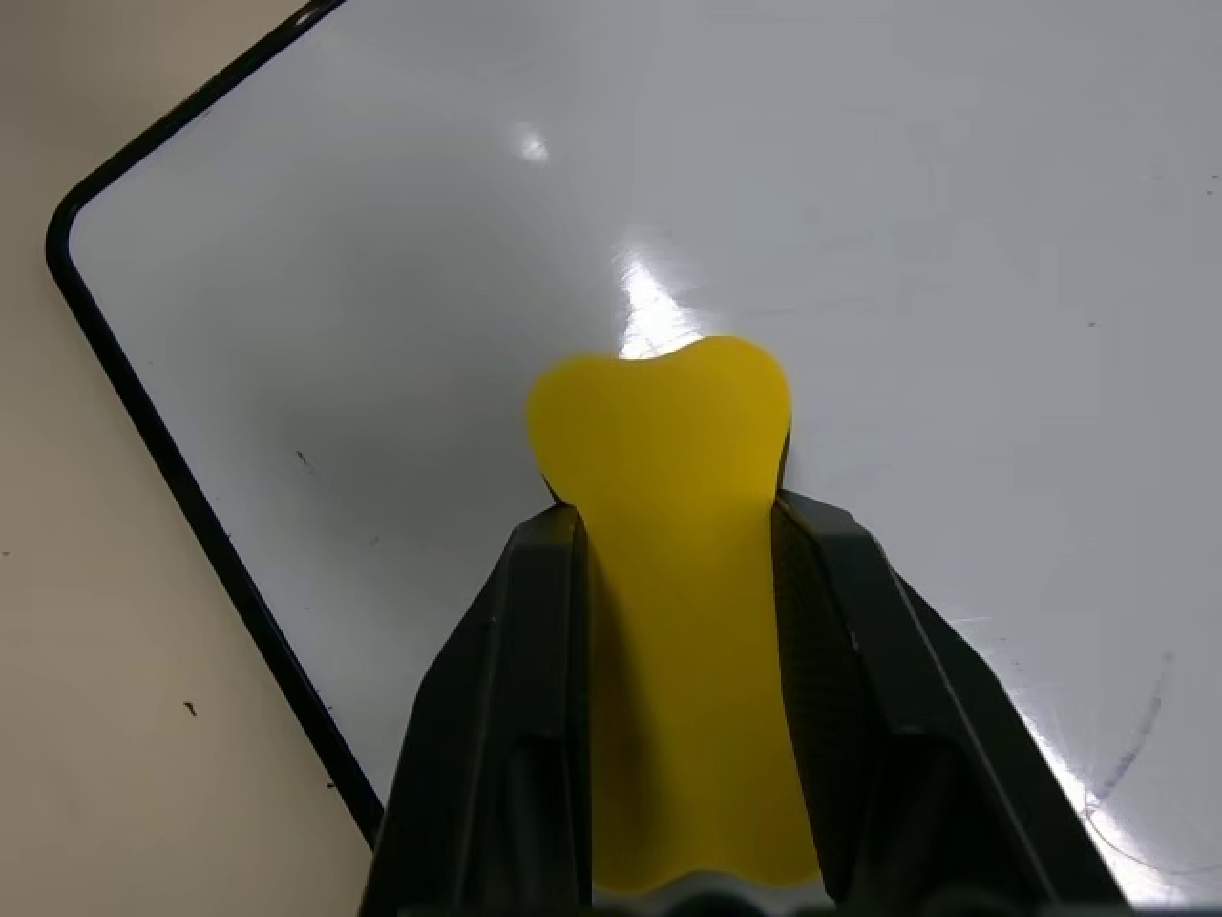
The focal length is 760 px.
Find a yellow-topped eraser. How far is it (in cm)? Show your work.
Position in the image: (663, 447)
Edge pixels: (655, 359), (685, 872)
Span in the image = sqrt((685 - 655)^2 + (872 - 359)^2) = 514 px
Real span: about 6.2 cm
Depth = focal length * real span / span in the image = 760 * 6.2 / 514 = 9.2 cm
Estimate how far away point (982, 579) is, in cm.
10.2
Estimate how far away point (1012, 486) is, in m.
0.105
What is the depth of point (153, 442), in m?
0.123
